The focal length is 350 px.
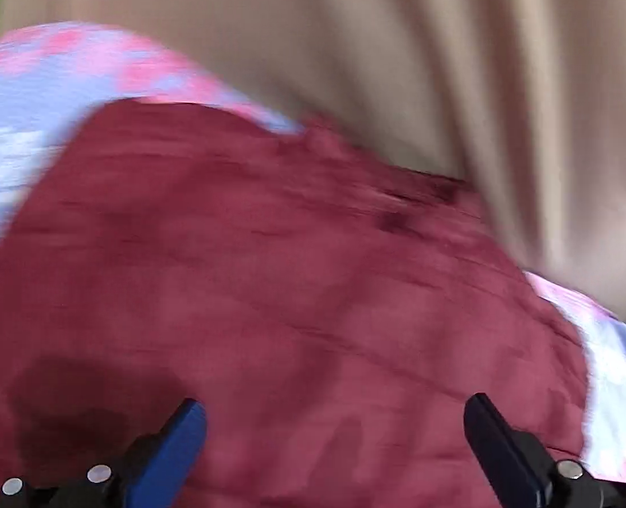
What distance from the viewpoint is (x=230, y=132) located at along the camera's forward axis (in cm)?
30.1

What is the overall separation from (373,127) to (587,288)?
0.454 metres

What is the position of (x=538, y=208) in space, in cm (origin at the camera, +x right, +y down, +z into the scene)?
(27.1, -6.4, 36.5)

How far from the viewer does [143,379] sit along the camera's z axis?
0.525 feet

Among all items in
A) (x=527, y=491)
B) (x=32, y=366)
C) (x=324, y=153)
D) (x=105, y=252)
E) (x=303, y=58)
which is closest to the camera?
(x=527, y=491)

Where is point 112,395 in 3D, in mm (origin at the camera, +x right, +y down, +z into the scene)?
(-103, 68, 148)

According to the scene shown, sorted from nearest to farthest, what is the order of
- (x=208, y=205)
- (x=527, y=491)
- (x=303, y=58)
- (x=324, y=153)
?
(x=527, y=491)
(x=208, y=205)
(x=303, y=58)
(x=324, y=153)

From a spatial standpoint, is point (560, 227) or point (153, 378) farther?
point (560, 227)

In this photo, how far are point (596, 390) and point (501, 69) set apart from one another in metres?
0.436

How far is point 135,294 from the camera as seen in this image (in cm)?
18.6

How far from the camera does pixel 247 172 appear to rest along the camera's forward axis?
283mm

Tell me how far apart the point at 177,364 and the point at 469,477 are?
20.7 centimetres

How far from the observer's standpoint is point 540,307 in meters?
0.338

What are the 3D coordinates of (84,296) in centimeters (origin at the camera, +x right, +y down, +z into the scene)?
(-13.2, 2.0, 17.2)

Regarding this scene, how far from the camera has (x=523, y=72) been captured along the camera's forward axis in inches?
9.85

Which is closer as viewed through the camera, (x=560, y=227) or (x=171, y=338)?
(x=171, y=338)

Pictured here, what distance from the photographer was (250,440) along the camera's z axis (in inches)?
6.59

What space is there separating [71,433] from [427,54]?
36.8 cm

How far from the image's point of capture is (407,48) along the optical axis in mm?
266

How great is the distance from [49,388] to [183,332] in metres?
0.085

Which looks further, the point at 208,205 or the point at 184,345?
the point at 208,205

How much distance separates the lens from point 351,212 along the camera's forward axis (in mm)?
305

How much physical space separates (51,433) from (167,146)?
226mm
